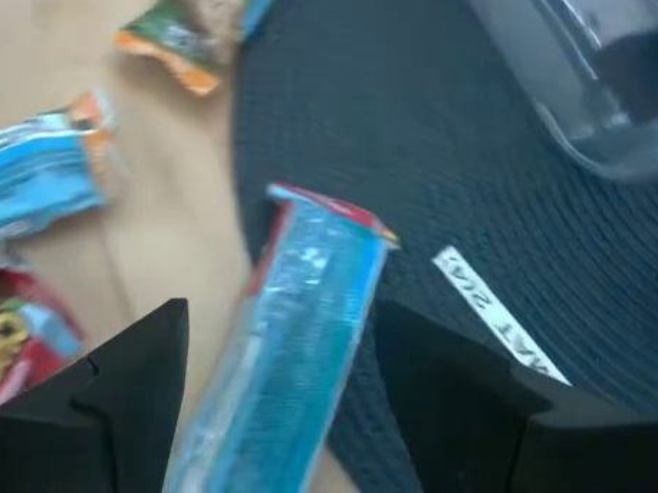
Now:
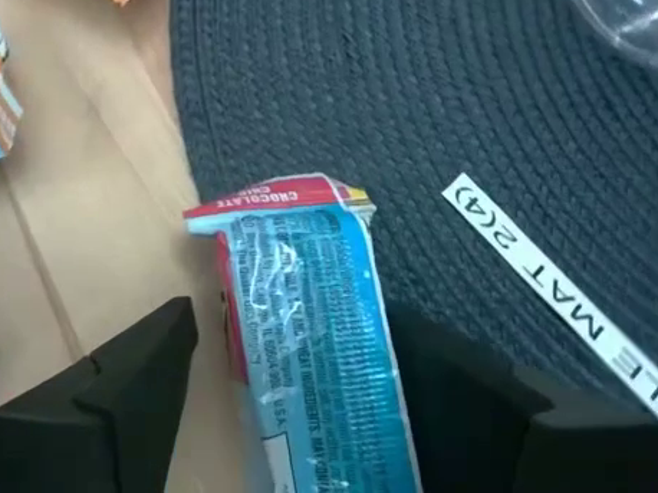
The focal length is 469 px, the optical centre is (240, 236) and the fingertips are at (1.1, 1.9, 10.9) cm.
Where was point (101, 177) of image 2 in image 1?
[172, 224]
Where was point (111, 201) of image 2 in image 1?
[177, 243]
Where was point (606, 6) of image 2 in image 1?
[571, 126]
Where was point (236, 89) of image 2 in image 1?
[279, 167]
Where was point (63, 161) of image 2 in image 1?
[145, 209]
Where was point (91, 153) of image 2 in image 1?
[166, 205]
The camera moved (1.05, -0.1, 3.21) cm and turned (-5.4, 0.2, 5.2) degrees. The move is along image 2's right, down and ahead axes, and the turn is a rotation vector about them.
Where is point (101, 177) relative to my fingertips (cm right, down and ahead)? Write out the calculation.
Match in image 1: (172, 224)
Lens distortion: small
With the camera's turn undone = (172, 224) rotated by (5.4, -0.2, -5.2) degrees = (167, 186)
Parallax in x = 167 - 101 = 66 px
Pixels from centre = 167 - 240 = -73 px
Depth = (focal length * move right - pixels from centre * move ahead) / parallax = (469 * 1.05 - (-73) * 3.21) / 66 = (492.45 - (-234.33)) / 66 = 726.78 / 66 = 11.0 cm
Right of the camera = (x - centre x) * depth / focal length = (101 - 240) * 11.0 / 469 = -3.3 cm
Down from the camera = (y - centre y) * depth / focal length = (177 - 236) * 11.0 / 469 = -1.4 cm
From the fingertips = (right, down, depth) - fingertips = (-3.3, -1.4, 11.0) - (1.1, 1.9, 10.9) = (-4.4, -3.3, 0.1) cm
If I closed now, would that point be between the fingertips? no
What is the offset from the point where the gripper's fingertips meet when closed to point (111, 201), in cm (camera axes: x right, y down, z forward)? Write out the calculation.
Match in image 1: (177, 243)
Lens distortion: small
With the camera's turn undone = (177, 243) rotated by (5.4, -0.2, -5.2) degrees = (174, 205)
Parallax in x = 174 - 111 = 63 px
Pixels from centre = 174 - 240 = -66 px
Depth = (focal length * move right - pixels from centre * move ahead) / parallax = (469 * 1.05 - (-66) * 3.21) / 63 = (492.45 - (-211.86)) / 63 = 704.31 / 63 = 11.2 cm
Right of the camera = (x - centre x) * depth / focal length = (111 - 240) * 11.2 / 469 = -3.1 cm
Down from the camera = (y - centre y) * depth / focal length = (201 - 236) * 11.2 / 469 = -0.8 cm
From the fingertips = (right, down, depth) - fingertips = (-3.1, -0.8, 11.2) - (1.1, 1.9, 10.9) = (-4.2, -2.7, 0.3) cm
If I closed now, would that point be between the fingertips? no
